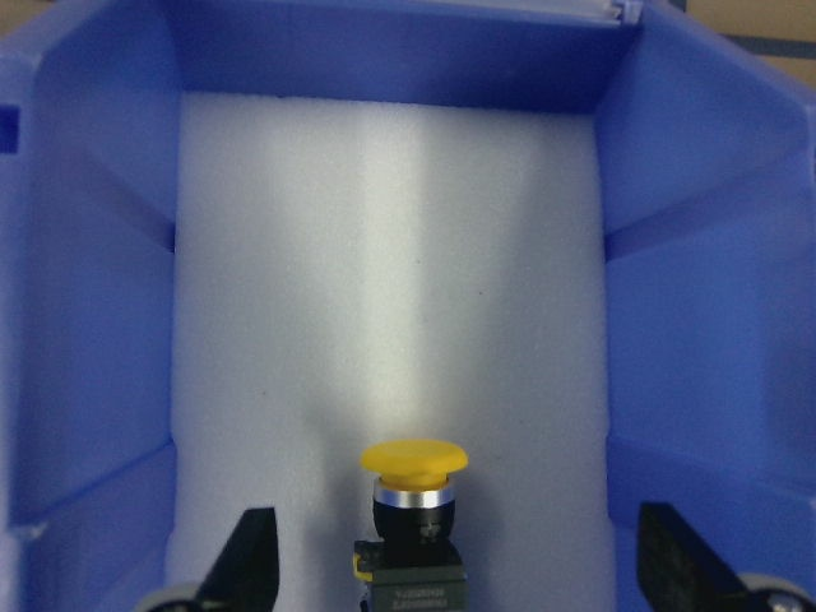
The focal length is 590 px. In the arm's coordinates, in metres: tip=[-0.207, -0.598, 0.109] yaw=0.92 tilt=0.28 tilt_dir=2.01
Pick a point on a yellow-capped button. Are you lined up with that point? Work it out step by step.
Yellow-capped button: at (406, 464)
Going straight down, the gripper lands at: (430, 497)
Offset right in the image ~ -0.008 m
Offset up in the image ~ 0.010 m
Image right, in the arm's axes = (cos(yaw), sin(yaw)) = (cos(0.92), sin(0.92)) = (0.606, 0.796)
Image up, in the arm's axes = (-sin(yaw), cos(yaw)) = (-0.796, 0.606)
Move = offset right * image right + offset up * image up = -0.008 * (0.606, 0.796) + 0.010 * (-0.796, 0.606) = (-0.013, 0.000) m
Goal = tip + move = (-0.207, -0.598) + (-0.013, 0.000) = (-0.220, -0.598) m
Length of the move = sqrt((-0.013)**2 + 0.000**2) = 0.013 m
Lined up (within 0.02 m)? 0.013 < 0.02, so yes
